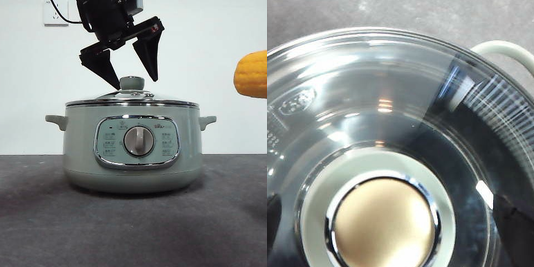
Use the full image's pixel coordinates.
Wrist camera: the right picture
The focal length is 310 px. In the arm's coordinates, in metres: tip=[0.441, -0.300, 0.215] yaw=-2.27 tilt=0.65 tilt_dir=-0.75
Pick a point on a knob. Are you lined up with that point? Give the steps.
Knob: pixel (382, 230)
Going straight down, the gripper lands at: (389, 216)
Gap right in the picture ≈ -0.003 m
Gap up in the picture ≈ -0.005 m
Picture right, in the arm's axes = (cos(yaw), sin(yaw)) = (cos(-2.27), sin(-2.27)) = (-0.644, -0.765)
Picture up, in the arm's axes = (-sin(yaw), cos(yaw)) = (0.765, -0.644)
Move = gap right × picture right + gap up × picture up = -0.003 × (-0.644, -0.765) + (-0.005) × (0.765, -0.644) = (-0.002, 0.006) m
Goal = tip + move = (0.441, -0.300) + (-0.002, 0.006) = (0.439, -0.294) m
Distance to move = √((-0.002)² + 0.006²) = 0.006 m
Lined up (within 0.02 m)? 0.006 < 0.02, so yes
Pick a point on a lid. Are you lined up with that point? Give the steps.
Lid: pixel (369, 111)
Going straight down, the gripper lands at: (389, 216)
Gap right in the picture ≈ -0.011 m
Gap up in the picture ≈ 0.075 m
Picture right, in the arm's axes = (cos(yaw), sin(yaw)) = (cos(-2.27), sin(-2.27)) = (-0.644, -0.765)
Picture up, in the arm's axes = (-sin(yaw), cos(yaw)) = (0.765, -0.644)
Move = gap right × picture right + gap up × picture up = -0.011 × (-0.644, -0.765) + 0.075 × (0.765, -0.644) = (0.064, -0.040) m
Goal = tip + move = (0.441, -0.300) + (0.064, -0.040) = (0.505, -0.340) m
Distance to move = √(0.064² + (-0.040)²) = 0.075 m
Lined up (within 0.02 m)? 0.075 ≥ 0.02, so no
